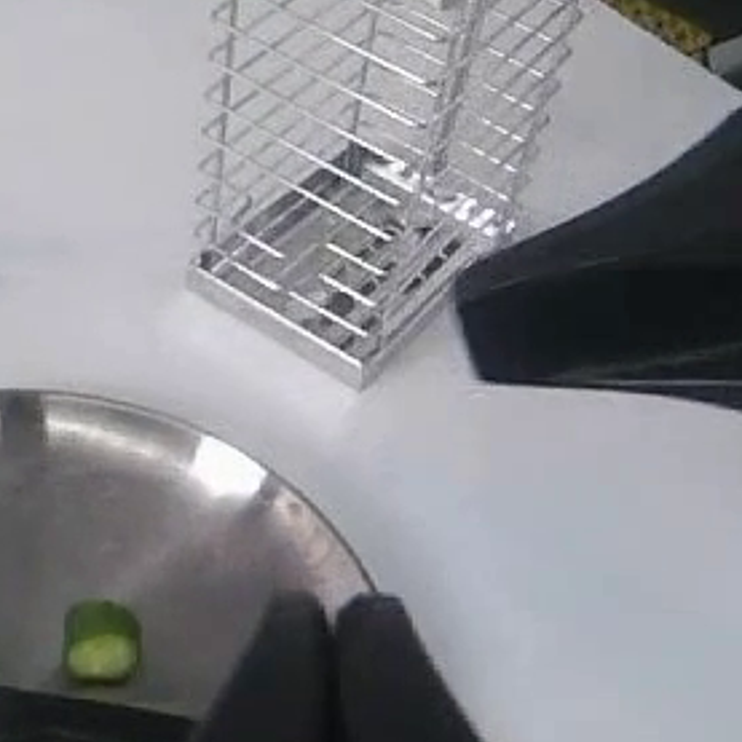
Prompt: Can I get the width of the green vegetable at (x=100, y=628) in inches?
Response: 1.0

